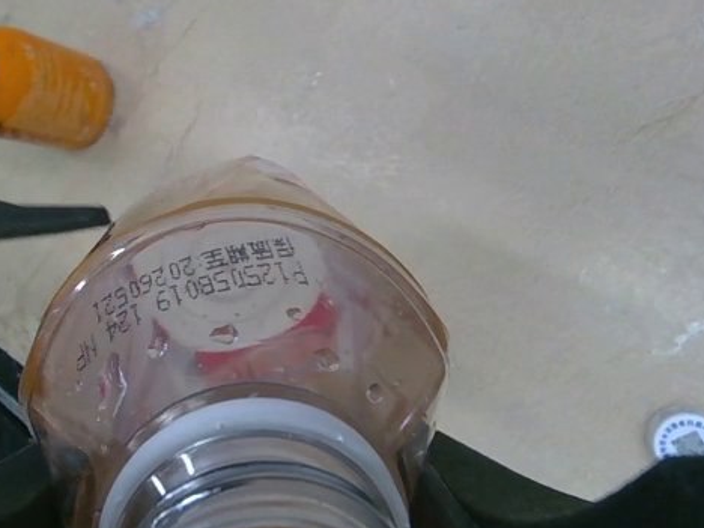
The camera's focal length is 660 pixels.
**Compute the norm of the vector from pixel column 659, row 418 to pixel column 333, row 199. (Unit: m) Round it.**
approximately 0.19 metres

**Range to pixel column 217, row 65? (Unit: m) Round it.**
approximately 0.38 metres

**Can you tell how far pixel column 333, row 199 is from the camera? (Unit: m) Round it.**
approximately 0.36 metres

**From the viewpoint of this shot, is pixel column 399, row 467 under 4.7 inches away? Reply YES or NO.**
YES

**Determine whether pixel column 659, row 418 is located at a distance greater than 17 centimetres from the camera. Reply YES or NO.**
YES

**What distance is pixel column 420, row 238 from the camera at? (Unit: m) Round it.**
approximately 0.35 metres

